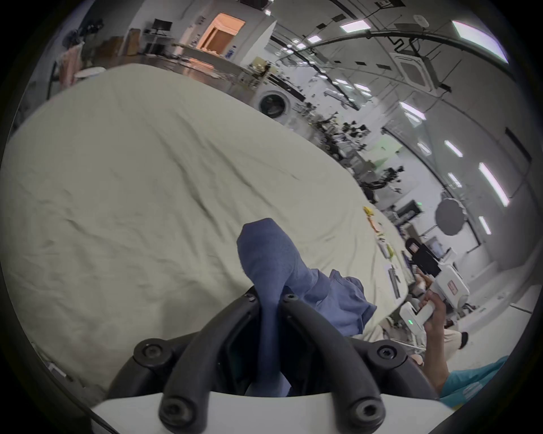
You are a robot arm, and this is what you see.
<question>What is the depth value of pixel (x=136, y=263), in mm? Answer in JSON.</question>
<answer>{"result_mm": 150}</answer>
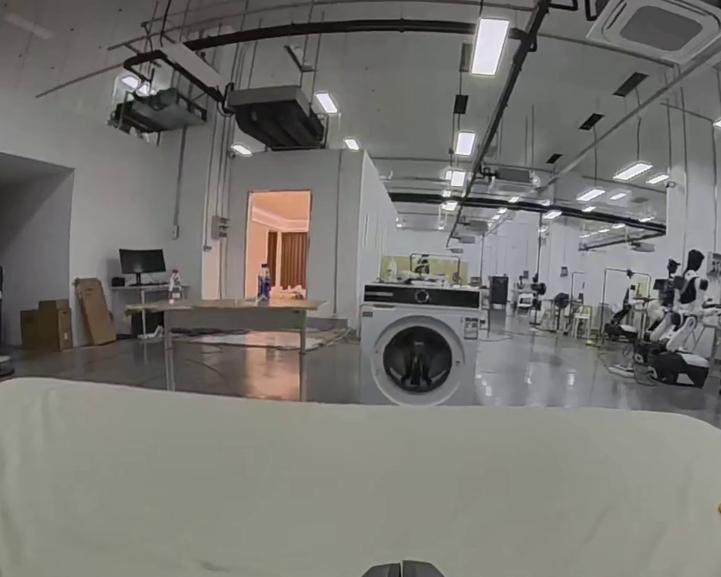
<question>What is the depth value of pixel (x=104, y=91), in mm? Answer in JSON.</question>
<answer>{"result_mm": 6370}</answer>
